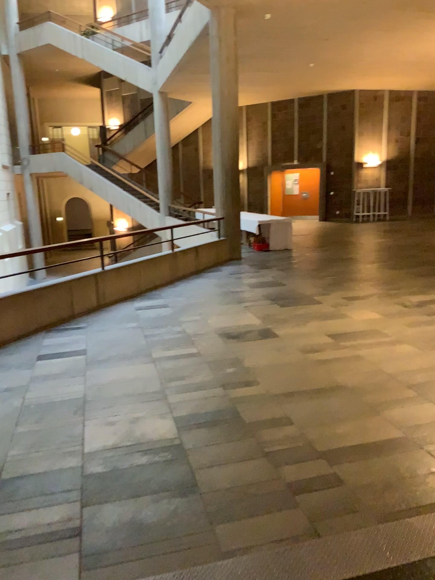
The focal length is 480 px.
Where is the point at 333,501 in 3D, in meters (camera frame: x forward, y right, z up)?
(2.41, 0.58, -1.08)

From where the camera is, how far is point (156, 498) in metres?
2.47

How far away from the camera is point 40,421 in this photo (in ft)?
10.8

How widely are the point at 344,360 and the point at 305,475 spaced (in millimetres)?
1779

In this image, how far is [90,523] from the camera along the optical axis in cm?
230

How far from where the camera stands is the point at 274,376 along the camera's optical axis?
3943 millimetres

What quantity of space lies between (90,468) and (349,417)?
1.69 m

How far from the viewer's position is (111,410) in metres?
3.43

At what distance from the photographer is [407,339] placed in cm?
468

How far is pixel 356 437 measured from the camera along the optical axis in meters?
2.98

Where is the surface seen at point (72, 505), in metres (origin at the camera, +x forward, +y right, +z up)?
(2.43, -0.73, -1.12)

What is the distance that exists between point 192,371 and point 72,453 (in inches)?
55.0

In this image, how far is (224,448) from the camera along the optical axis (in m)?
2.91

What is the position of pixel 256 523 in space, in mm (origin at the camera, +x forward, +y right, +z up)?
(2268, 186, -1129)

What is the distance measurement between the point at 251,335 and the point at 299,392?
140 cm

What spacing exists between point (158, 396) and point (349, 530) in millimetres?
1805

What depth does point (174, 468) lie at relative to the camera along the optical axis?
2.72 m
